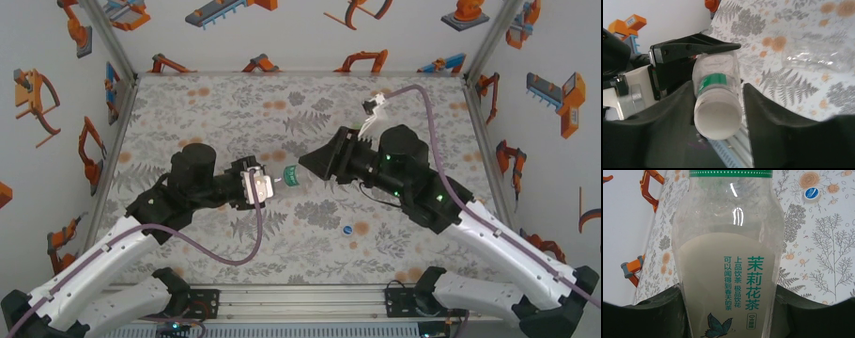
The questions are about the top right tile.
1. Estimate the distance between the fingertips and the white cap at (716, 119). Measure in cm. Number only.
2.8
